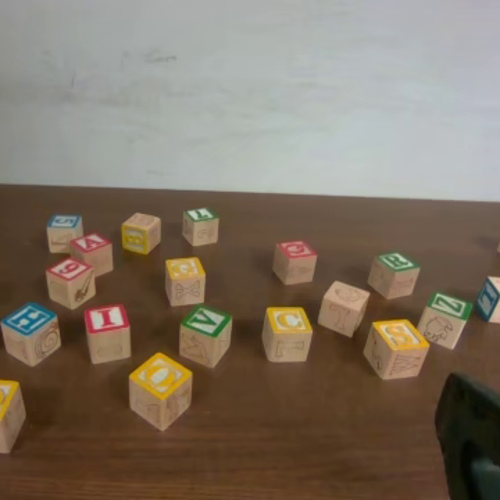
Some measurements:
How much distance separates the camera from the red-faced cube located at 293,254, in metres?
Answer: around 0.435 m
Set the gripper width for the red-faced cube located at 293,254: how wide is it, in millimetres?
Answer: around 40 mm
